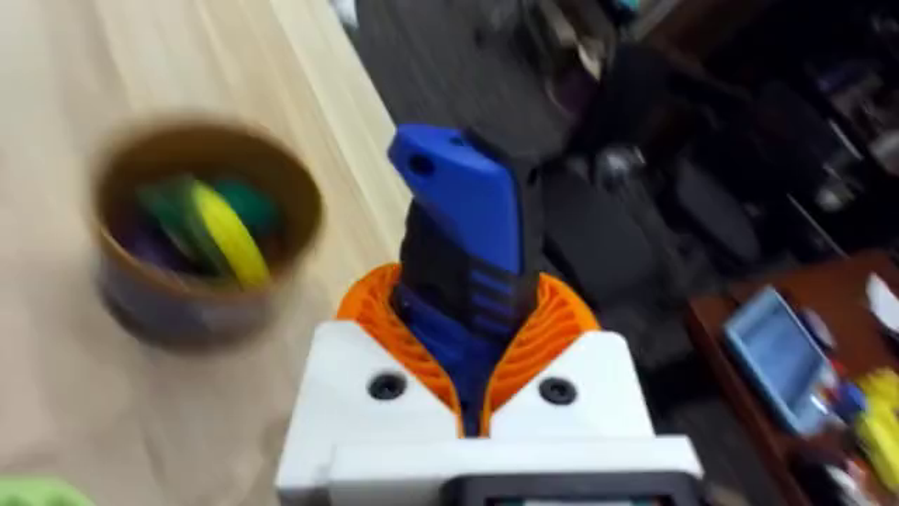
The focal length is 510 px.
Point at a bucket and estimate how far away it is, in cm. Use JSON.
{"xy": [186, 311], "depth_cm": 31.5}
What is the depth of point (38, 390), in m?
0.30
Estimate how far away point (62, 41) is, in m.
0.43
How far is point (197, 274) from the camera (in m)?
0.34
